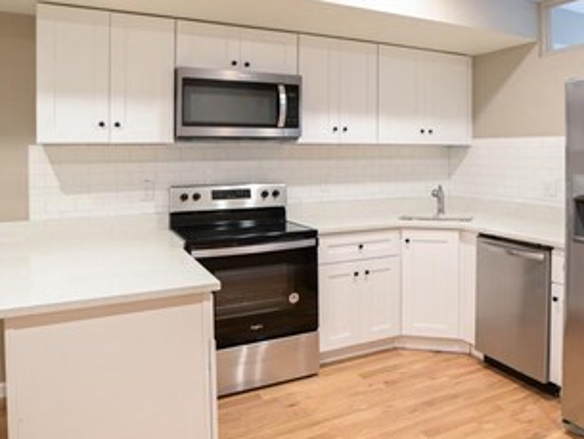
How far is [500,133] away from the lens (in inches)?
171

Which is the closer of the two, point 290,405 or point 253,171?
point 290,405

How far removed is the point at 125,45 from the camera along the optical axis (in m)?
3.58

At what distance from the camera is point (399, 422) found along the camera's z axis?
3.04 m

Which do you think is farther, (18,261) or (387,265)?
(387,265)

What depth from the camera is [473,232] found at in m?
3.81

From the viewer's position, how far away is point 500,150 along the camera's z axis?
4.33 meters

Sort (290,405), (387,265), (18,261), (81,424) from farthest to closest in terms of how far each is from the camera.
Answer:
(387,265) > (290,405) > (18,261) > (81,424)

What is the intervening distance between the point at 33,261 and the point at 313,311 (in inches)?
62.9

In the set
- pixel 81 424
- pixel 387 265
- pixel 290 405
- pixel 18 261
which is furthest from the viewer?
pixel 387 265

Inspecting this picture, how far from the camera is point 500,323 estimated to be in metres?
3.54

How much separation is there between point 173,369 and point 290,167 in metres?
2.27

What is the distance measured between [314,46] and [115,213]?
165cm

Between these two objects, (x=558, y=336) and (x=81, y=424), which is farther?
(x=558, y=336)

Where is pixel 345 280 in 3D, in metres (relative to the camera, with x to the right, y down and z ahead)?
(0.37, 0.42, 3.97)

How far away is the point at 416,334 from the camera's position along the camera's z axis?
4.14 metres

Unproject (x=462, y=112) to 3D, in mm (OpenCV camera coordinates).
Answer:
(1360, -853, 4583)

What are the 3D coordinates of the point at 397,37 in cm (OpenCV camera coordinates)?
(74, -124, 408)

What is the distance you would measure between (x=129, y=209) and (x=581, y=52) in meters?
3.04

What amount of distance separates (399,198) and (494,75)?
120 centimetres

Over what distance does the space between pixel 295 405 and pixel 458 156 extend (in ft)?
8.29

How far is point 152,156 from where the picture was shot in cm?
397

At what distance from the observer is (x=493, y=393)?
3.30 m
